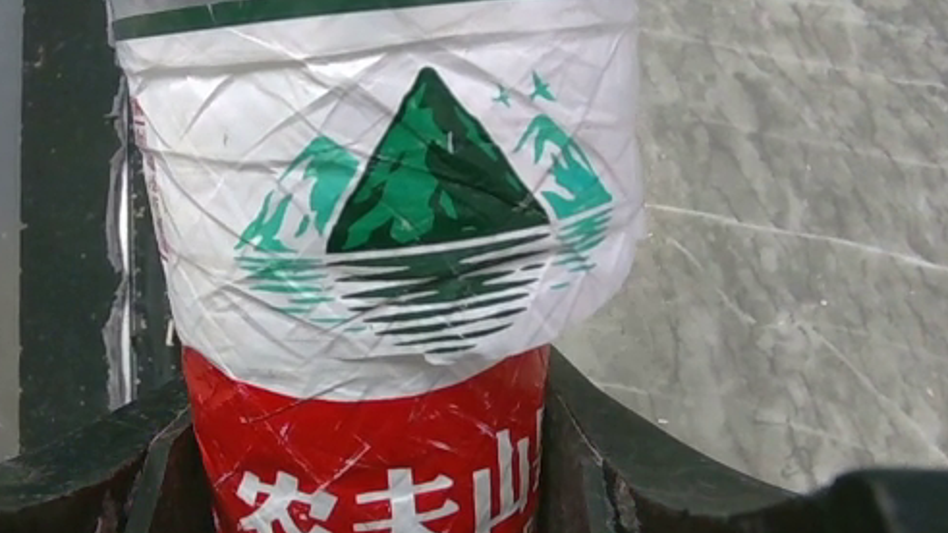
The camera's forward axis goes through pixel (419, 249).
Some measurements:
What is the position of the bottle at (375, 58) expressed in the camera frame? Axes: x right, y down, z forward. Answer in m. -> (-0.004, -0.017, 0.067)
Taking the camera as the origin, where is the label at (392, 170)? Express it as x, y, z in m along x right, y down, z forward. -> (-0.002, -0.007, 0.069)
